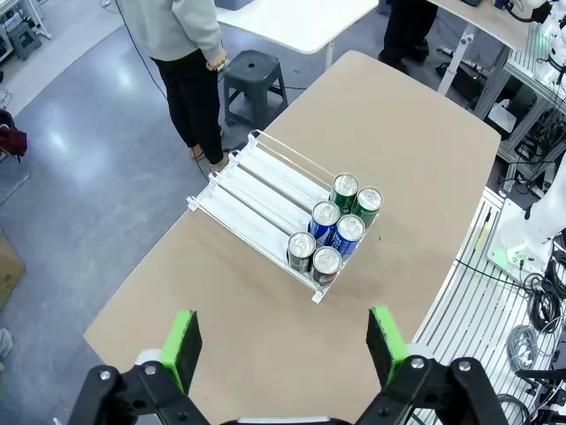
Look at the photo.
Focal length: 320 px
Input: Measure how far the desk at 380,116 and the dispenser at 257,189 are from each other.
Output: 1.4 ft.
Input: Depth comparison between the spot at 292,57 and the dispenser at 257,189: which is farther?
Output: The spot at 292,57.
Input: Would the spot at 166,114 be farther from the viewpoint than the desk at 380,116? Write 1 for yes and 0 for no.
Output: 1
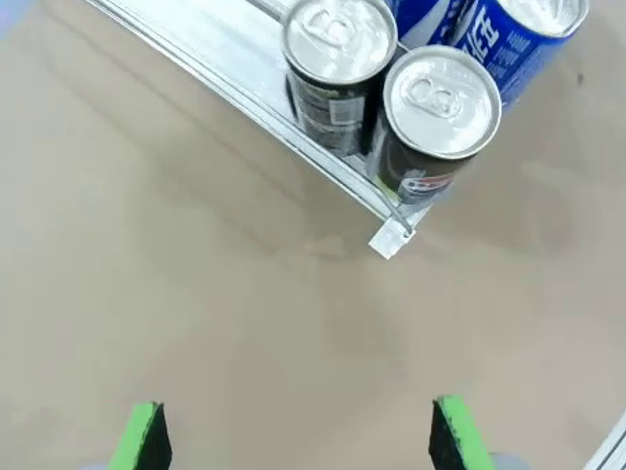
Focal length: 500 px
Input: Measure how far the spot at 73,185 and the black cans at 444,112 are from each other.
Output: 0.9 ft.
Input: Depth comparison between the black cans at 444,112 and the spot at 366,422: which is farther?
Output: The spot at 366,422.
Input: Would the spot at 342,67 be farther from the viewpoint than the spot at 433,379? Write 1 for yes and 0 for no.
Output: 0
